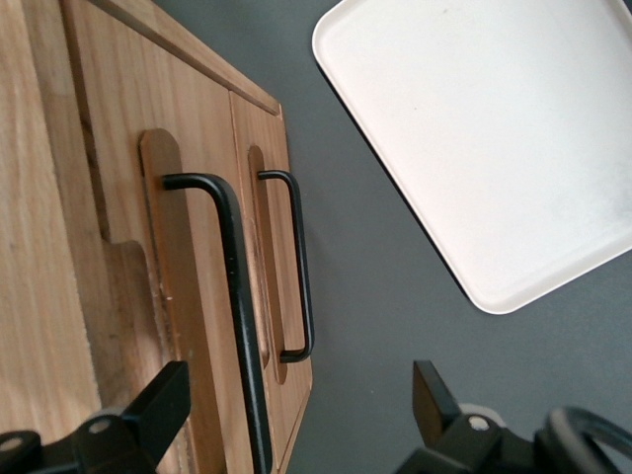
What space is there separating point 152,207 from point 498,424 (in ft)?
0.492

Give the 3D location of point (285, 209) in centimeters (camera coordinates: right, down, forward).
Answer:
(-3.6, -2.8, 39.1)

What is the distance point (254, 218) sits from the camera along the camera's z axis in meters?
0.303

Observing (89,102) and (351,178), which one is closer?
(89,102)

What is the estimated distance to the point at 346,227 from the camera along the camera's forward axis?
444 millimetres

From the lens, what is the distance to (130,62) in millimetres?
159

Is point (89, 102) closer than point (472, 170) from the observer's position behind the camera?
Yes

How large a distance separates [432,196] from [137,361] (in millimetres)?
347

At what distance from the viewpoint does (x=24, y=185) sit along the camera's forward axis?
0.119 meters

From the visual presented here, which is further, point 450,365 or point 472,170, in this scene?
point 450,365

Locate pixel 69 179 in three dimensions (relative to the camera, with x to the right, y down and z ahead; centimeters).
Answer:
(-8.1, -1.9, 12.2)

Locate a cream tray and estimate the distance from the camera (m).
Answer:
[494,128], 0.399 m

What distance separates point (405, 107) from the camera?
408mm

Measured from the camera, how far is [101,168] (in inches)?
5.41

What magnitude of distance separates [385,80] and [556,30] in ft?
0.567

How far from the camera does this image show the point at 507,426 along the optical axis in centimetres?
45.2

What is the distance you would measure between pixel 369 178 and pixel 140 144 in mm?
301

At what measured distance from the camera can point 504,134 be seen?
0.398m
